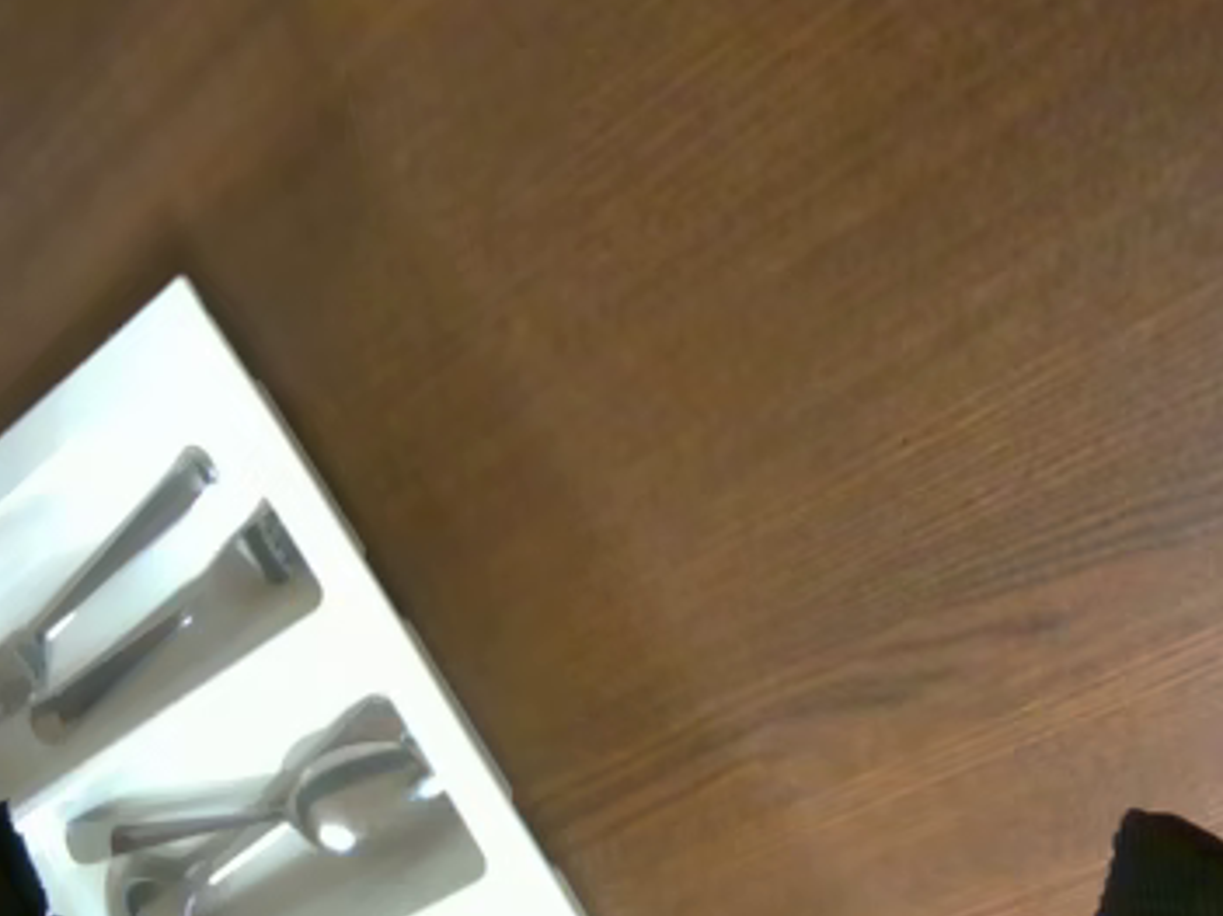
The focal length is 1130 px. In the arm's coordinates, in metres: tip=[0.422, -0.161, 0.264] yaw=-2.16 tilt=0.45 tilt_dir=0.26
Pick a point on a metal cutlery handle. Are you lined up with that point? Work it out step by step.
Metal cutlery handle: pixel (193, 475)
Going straight down, the gripper lands at: (865, 454)
Gap right in the picture ≈ -0.245 m
Gap up in the picture ≈ -0.020 m
Picture right, in the arm's axes = (cos(yaw), sin(yaw)) = (cos(-2.16), sin(-2.16)) = (-0.556, -0.831)
Picture up, in the arm's axes = (-sin(yaw), cos(yaw)) = (0.831, -0.556)
Move = gap right * picture right + gap up * picture up = -0.245 * (-0.556, -0.831) + (-0.020) * (0.831, -0.556) = (0.120, 0.215) m
New position = tip + move = (0.422, -0.161) + (0.120, 0.215) = (0.542, 0.054) m
Length of the move = sqrt(0.120^2 + 0.215^2) = 0.246 m
Lined up (within 0.02 m)? 0.246 >= 0.02, so no
